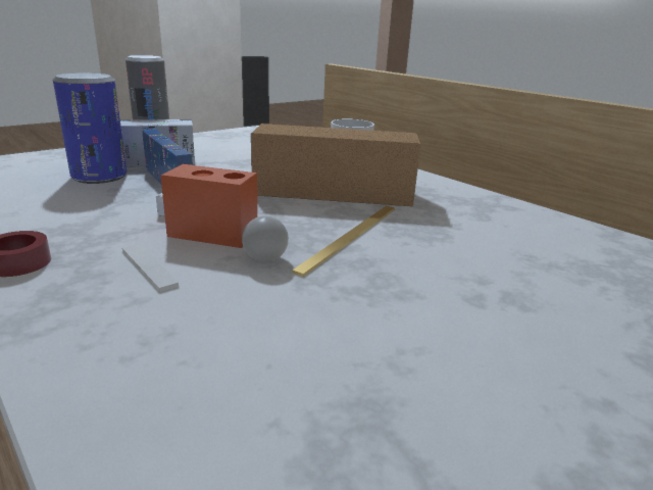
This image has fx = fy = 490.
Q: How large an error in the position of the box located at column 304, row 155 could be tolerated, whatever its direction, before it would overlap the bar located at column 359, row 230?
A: Approx. 1.1 cm.
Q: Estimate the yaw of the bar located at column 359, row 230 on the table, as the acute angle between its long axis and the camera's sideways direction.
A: Approx. 60 deg.
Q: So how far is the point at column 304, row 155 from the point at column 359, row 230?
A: Approx. 12.3 cm.
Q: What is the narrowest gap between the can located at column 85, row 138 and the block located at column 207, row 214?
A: Approx. 16.8 cm.
